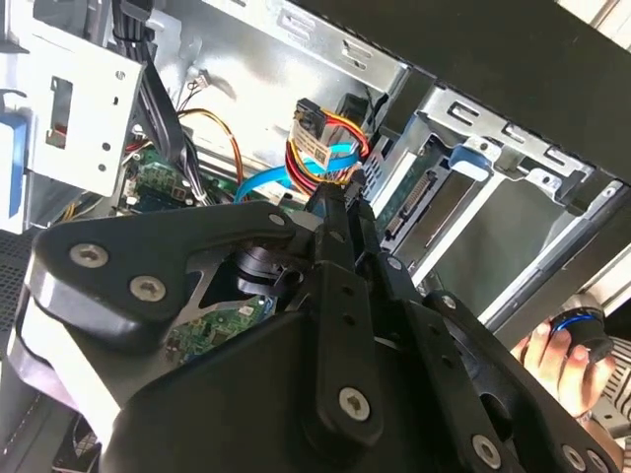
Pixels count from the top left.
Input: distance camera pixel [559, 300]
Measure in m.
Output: 0.193 meters
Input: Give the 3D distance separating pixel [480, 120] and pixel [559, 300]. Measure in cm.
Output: 10.6 centimeters
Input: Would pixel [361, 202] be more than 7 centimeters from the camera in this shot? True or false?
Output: True
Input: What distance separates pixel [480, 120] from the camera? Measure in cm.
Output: 14.7 centimeters
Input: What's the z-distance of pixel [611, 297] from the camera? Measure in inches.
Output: 17.3 inches
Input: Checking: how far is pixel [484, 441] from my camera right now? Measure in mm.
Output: 67 millimeters
